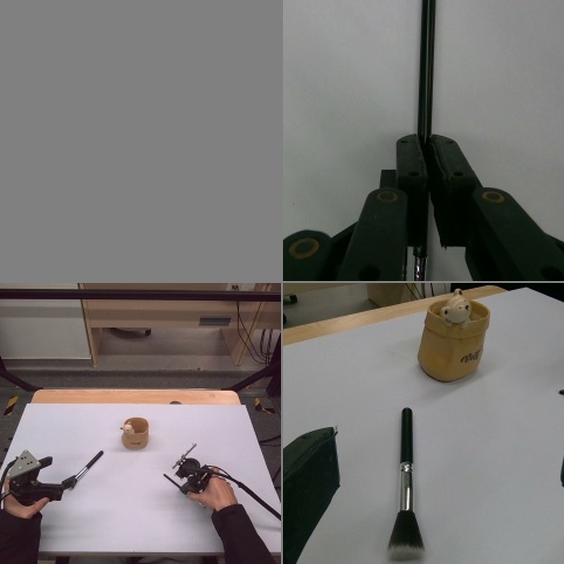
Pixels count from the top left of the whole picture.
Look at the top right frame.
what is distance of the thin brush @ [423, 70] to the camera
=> Looks like 10.8 cm.
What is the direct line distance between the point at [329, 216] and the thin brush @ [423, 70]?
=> Around 7.5 cm.
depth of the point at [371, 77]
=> The camera is 10.8 cm from the point at [371, 77].
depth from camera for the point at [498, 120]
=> 11.3 cm, roughly.
